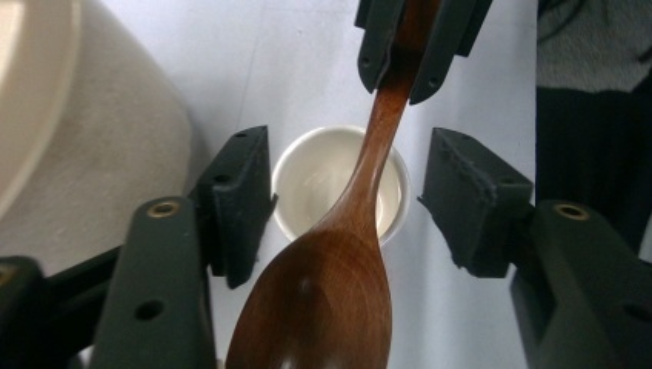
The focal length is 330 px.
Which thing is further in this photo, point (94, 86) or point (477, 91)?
point (477, 91)

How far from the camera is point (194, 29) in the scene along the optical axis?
0.860 feet

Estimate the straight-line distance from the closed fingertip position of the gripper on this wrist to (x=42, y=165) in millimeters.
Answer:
103

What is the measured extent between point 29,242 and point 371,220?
128mm

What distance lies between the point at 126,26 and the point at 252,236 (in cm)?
26.8

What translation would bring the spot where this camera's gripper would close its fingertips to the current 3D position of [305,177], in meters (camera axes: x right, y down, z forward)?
(-0.016, 0.001, 0.072)

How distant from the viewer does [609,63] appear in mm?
836

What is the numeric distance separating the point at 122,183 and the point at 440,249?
0.18m

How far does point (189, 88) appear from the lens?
0.820 feet

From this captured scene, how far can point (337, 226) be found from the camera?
0.10 metres

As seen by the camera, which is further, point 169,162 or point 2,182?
point 169,162

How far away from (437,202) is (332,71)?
162mm

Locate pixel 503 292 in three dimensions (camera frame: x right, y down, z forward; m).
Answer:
(0.105, 0.064, 0.196)

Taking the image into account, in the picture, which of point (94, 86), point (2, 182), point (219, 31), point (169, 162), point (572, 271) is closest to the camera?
point (572, 271)

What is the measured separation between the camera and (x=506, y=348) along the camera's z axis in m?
0.19

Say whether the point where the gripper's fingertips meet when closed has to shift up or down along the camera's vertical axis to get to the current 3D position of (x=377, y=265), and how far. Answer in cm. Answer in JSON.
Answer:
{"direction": "down", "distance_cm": 2.6}

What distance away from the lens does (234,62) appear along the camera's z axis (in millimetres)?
251

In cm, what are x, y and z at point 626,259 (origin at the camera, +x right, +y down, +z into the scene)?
(5.7, 1.4, 6.2)

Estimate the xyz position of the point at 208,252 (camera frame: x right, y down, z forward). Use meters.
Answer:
(-0.029, 0.017, 0.081)

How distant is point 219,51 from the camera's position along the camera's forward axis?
25.5cm

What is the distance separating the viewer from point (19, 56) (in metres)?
0.09

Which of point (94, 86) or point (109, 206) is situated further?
point (109, 206)

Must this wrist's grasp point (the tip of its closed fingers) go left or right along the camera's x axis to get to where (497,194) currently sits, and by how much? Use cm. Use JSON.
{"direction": "right", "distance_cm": 3.6}

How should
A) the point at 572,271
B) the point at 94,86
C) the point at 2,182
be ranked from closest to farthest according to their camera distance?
the point at 572,271
the point at 2,182
the point at 94,86

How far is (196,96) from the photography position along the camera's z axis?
24.8 cm

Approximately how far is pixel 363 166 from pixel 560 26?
105.7 centimetres
